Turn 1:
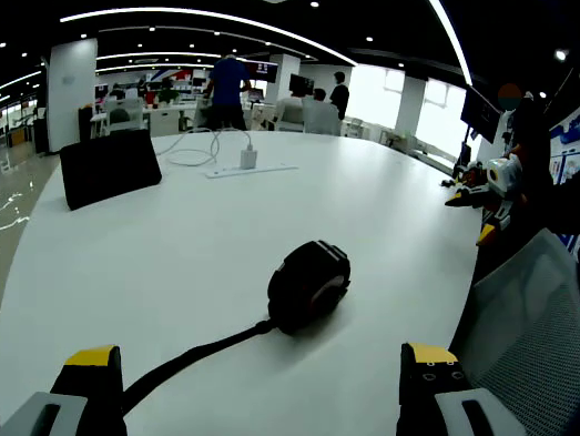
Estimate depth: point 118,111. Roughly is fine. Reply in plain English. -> From the lens, point 118,111 is about 209cm away.
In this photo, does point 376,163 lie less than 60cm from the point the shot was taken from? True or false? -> false
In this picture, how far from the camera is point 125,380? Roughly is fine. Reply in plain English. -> The distance from the camera to point 125,380 is 13cm.
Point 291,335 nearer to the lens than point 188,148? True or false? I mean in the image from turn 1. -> true
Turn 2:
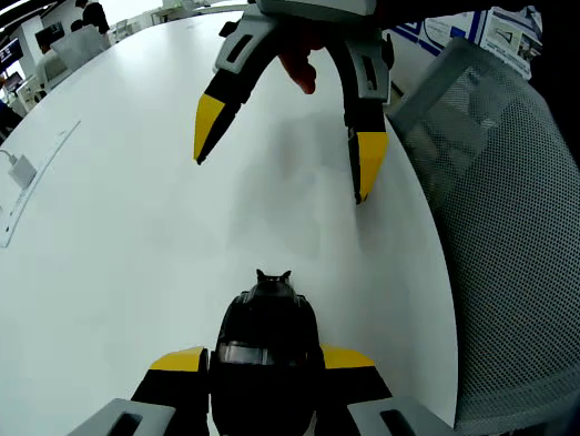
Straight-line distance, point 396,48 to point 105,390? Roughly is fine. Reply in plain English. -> Point 396,48 and point 105,390 are 280cm apart.
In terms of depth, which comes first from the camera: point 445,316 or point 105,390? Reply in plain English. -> Depth-wise, of point 445,316 and point 105,390, the nearer is point 105,390.
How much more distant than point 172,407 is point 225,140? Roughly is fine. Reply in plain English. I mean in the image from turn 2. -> The range offset of point 225,140 beyond point 172,407 is 22cm.
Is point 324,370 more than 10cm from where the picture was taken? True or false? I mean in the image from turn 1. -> true
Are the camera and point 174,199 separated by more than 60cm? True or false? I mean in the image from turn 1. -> false
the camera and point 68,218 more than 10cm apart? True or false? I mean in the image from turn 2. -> true
